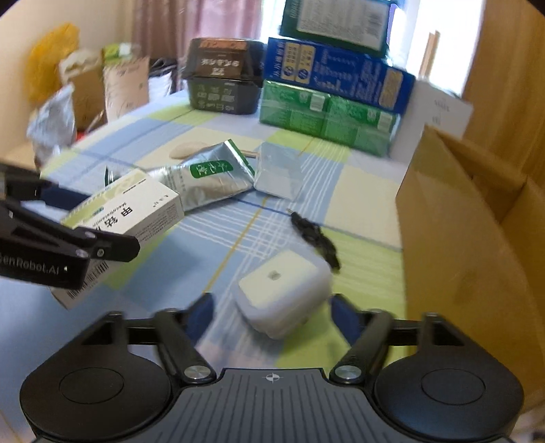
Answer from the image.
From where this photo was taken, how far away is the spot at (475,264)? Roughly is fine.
122 mm
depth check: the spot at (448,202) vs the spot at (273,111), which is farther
The spot at (273,111)
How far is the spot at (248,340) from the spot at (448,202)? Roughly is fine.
196 mm
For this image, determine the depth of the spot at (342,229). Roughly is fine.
288 mm
